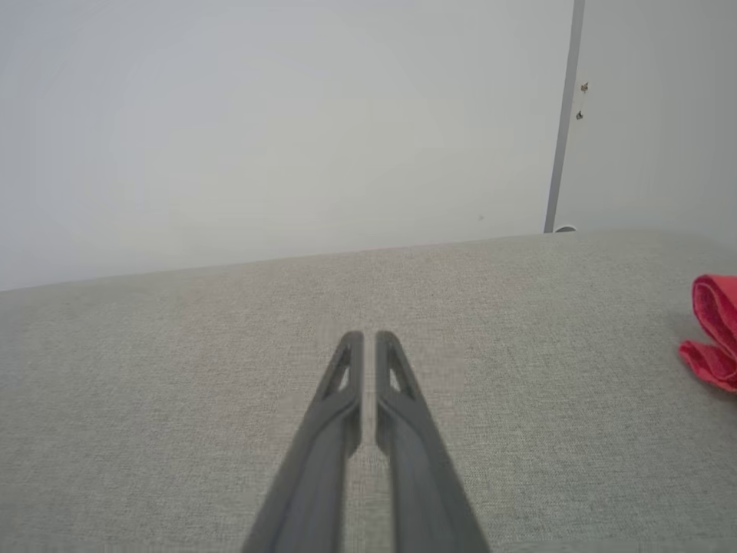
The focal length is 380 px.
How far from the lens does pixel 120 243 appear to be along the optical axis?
60.1cm

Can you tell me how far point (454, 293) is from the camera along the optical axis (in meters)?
0.335

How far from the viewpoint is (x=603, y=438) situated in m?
0.203

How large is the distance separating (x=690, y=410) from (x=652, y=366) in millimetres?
35

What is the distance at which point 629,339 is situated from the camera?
0.263 m

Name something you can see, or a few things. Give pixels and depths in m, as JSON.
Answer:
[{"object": "grey fabric worktop", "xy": [182, 399], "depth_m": 0.266}, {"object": "pale wall", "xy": [219, 130], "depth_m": 0.525}]

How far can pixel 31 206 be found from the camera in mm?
555

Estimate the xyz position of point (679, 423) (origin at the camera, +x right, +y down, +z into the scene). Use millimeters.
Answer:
(173, 82, 204)

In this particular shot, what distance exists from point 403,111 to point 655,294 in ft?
1.232

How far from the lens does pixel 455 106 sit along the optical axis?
51.7 cm

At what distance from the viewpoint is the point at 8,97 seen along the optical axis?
0.480 metres

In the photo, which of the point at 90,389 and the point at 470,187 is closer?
the point at 90,389

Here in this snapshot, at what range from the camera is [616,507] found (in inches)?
6.88

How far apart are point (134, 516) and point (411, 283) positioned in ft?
0.858

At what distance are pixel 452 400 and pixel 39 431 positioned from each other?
29.3 cm

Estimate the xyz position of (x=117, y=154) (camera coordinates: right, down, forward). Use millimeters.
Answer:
(-363, -176, 532)

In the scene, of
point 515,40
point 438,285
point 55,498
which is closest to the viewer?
point 55,498

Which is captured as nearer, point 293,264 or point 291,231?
point 293,264
